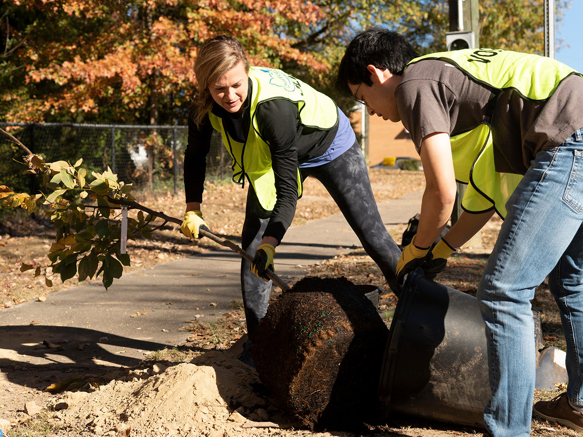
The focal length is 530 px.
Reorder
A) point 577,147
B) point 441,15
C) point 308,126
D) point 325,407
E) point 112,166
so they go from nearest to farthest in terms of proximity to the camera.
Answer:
point 577,147
point 325,407
point 308,126
point 112,166
point 441,15

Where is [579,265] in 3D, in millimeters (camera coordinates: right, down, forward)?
(1163, 188, 2121)

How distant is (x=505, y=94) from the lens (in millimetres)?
1855

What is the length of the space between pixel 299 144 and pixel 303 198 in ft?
31.8

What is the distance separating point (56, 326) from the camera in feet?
13.3

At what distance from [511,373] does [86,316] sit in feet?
11.5

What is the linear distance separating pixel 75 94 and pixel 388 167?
21537 millimetres

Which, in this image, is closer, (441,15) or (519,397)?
(519,397)

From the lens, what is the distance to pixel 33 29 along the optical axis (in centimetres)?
1050

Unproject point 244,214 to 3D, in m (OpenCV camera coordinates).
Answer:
(-0.89, -0.08, 10.01)

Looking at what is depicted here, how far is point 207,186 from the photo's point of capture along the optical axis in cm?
1311

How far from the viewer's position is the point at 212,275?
5.73 m

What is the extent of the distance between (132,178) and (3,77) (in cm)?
313

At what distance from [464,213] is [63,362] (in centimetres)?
265

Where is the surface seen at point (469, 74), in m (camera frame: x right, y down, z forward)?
(0.64, -0.52, 1.88)

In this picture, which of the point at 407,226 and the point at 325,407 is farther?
the point at 407,226

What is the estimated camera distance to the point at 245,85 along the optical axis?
101 inches

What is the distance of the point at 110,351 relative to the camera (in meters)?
3.59

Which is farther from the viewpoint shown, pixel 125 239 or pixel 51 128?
pixel 51 128

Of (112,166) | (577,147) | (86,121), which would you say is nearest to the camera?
(577,147)

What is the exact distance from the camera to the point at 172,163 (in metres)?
12.3

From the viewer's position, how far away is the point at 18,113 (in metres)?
10.0

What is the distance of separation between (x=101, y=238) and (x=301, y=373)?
1.61 meters
